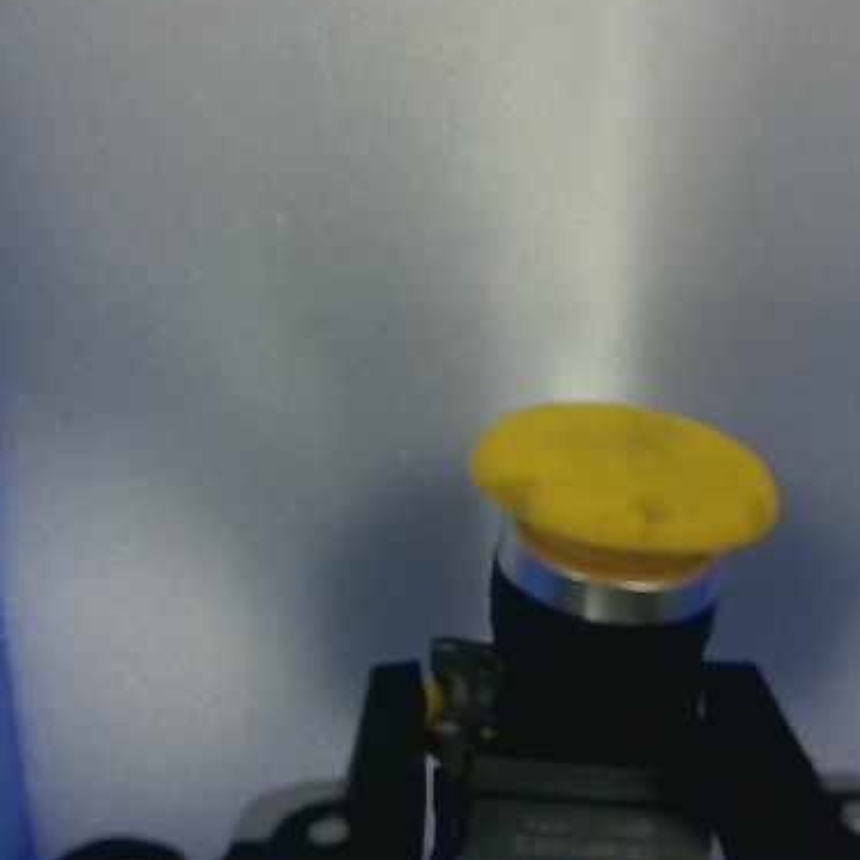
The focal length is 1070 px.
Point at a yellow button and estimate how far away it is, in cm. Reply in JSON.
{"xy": [614, 487], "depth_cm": 14.3}
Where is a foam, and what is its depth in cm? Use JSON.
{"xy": [374, 121], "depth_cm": 15.8}
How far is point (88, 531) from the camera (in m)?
0.18
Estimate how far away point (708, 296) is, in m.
0.17
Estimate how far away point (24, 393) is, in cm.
17.0
